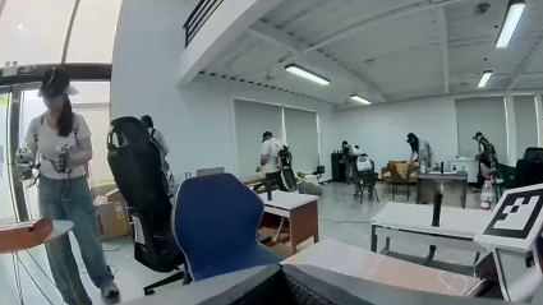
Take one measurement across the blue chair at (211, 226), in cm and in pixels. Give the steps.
Actual span: about 43.5 cm
Edges: (175, 239), (264, 210)
Span in the image = sqrt((264 - 175)^2 + (239 - 210)^2) = 94 px
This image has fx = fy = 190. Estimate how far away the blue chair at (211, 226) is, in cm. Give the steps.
Distance from the camera = focal length * actual span / span in the image = 190 * 43.5 / 94 = 87.9 cm
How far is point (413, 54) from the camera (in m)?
2.66
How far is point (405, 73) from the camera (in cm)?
349.2
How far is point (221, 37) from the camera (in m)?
1.93
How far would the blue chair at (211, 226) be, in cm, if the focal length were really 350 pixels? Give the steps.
Distance from the camera = focal length * actual span / span in the image = 350 * 43.5 / 94 = 162.0 cm
